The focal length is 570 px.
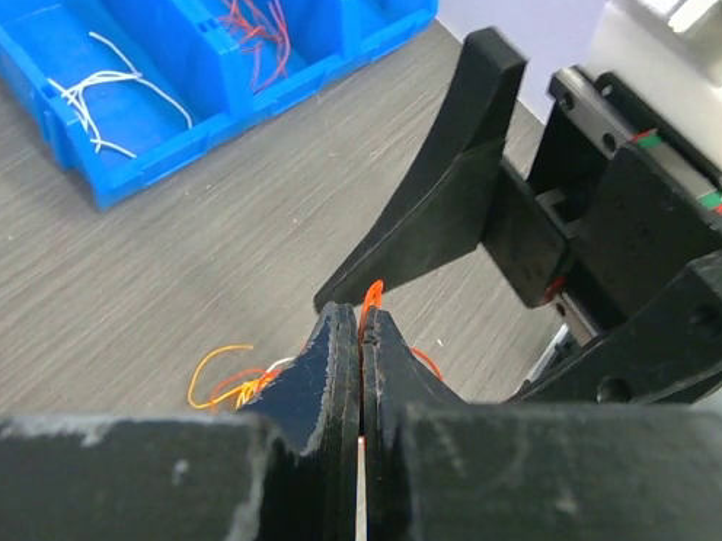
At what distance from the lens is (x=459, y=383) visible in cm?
58.3

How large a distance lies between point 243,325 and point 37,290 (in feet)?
0.568

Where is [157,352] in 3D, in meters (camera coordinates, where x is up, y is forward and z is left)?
(-0.070, 0.494, 0.173)

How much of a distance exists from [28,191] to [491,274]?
0.468 meters

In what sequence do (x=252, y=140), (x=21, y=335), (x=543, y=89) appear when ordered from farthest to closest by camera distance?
(x=543, y=89), (x=252, y=140), (x=21, y=335)

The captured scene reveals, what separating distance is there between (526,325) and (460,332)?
0.085 meters

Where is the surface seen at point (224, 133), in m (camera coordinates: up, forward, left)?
(0.131, 0.540, 0.129)

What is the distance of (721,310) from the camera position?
125 millimetres

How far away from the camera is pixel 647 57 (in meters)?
0.149

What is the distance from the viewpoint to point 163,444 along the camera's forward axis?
3.3cm

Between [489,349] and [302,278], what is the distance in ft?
0.701

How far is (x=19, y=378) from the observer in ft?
1.482

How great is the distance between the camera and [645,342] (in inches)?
5.66

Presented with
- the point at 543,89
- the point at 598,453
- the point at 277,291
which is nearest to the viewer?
the point at 598,453

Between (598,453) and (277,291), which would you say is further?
(277,291)

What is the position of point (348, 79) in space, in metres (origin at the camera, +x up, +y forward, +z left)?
(0.227, 0.669, 0.015)

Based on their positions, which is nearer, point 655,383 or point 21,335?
point 655,383

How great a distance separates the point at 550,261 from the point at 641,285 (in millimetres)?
41

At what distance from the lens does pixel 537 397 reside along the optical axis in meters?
0.167

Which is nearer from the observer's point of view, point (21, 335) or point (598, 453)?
point (598, 453)

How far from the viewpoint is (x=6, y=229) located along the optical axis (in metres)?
0.485

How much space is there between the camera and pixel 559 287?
0.214m

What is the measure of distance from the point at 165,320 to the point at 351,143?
28.1cm
